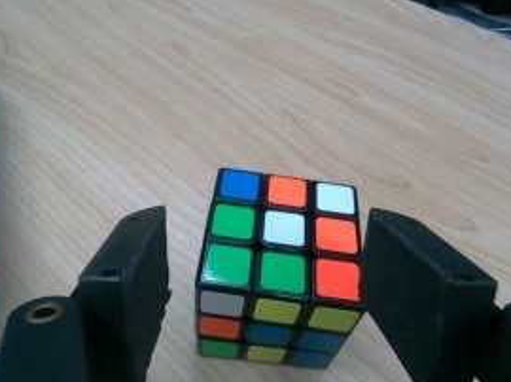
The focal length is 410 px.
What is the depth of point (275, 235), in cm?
14.4
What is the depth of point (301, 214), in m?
0.151
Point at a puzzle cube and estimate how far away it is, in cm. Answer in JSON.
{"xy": [282, 265], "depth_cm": 13.6}
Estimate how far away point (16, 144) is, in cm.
24.9
